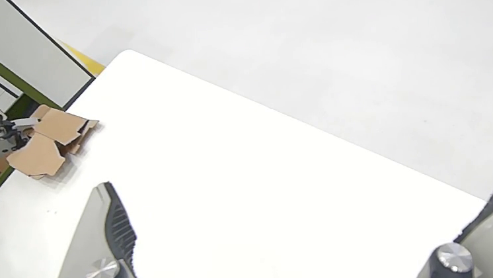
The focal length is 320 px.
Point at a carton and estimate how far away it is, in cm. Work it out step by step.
Position in the image: (47, 145)
Endpoints: (30, 177), (68, 113)
Span in the image = √((68 - 30)² + (177 - 113)²) = 74 px
True span ≈ 14.0 cm
Distance from the camera = focal length · true span / span in the image = 320 · 14.0 / 74 = 60.5 cm
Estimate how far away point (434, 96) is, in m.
1.119
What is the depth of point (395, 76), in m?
1.222
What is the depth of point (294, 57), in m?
1.453
